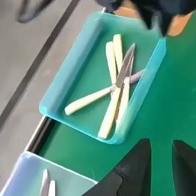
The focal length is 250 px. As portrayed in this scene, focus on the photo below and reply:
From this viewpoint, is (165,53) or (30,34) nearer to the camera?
(165,53)

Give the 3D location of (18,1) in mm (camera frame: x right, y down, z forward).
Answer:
(-676, -841, 2310)

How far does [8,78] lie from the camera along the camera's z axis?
2.015 metres

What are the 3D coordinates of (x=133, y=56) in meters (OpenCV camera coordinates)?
(0.078, -0.091, 0.544)

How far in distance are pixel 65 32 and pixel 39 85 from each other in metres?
0.449

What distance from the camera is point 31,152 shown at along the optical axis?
1.643ft

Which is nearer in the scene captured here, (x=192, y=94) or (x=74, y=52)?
(x=192, y=94)

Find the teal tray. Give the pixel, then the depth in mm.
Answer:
(56, 104), 561 mm

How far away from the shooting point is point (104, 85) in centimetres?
55.1

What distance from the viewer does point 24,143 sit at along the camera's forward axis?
170.9 centimetres

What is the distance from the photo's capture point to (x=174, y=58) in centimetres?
50.3

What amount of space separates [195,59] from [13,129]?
1551 millimetres

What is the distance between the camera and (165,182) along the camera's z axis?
423 millimetres

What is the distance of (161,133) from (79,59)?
25.4cm

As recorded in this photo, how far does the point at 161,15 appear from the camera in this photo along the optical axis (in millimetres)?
338

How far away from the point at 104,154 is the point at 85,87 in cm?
16.1

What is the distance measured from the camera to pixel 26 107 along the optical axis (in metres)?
1.826

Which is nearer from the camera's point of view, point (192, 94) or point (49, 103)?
point (192, 94)
